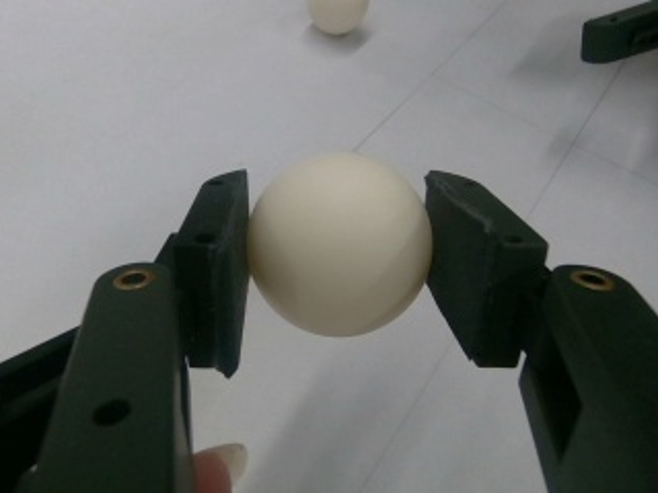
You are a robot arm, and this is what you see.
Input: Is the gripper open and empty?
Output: No, it's holding something
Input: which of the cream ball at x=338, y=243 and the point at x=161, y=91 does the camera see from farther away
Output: point at x=161, y=91
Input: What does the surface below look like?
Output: Smooth white with thin lines
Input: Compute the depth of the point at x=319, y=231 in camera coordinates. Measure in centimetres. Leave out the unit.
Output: 9.9
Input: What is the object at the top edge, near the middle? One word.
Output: Ball
